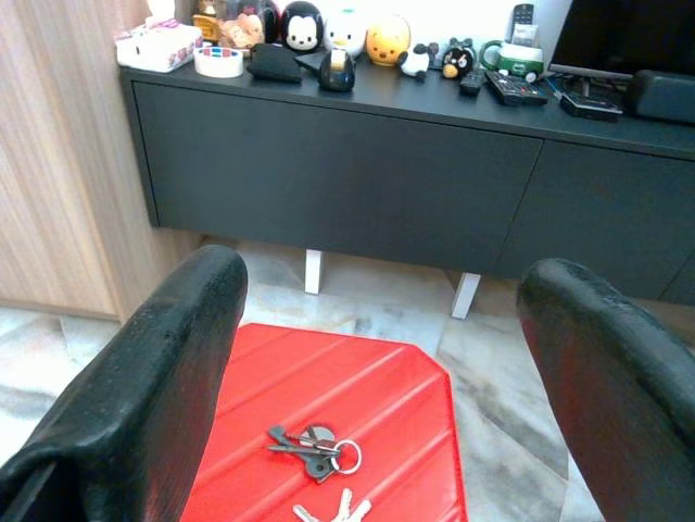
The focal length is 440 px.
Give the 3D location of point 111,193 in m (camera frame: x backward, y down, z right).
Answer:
(-0.852, -0.125, -0.456)

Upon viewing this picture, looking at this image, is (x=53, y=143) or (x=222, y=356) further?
(x=53, y=143)

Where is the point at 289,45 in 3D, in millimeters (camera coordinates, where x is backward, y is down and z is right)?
(-1033, -497, -137)

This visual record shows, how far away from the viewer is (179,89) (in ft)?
2.705

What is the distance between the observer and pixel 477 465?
87.6cm

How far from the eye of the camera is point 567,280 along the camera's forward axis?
3.46 inches

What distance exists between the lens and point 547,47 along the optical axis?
43.16 inches

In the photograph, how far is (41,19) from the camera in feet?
2.097

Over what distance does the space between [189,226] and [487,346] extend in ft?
2.585

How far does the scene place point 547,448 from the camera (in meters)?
0.920

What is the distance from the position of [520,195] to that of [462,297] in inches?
14.36

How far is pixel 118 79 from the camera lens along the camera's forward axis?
0.827 metres

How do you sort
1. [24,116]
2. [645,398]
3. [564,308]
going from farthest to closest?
[24,116]
[564,308]
[645,398]

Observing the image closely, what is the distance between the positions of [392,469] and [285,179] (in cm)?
65.4

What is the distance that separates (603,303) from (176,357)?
0.072 meters

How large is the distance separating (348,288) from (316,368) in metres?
0.796

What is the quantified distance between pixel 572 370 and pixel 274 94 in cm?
82.9

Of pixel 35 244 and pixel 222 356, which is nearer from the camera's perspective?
pixel 222 356

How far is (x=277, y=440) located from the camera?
0.395 meters

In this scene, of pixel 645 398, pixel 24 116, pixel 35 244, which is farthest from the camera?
pixel 35 244

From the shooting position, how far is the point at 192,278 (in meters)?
0.083

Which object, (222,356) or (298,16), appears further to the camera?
(298,16)

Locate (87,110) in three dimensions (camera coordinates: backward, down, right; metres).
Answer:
(-0.758, -0.252, -0.446)
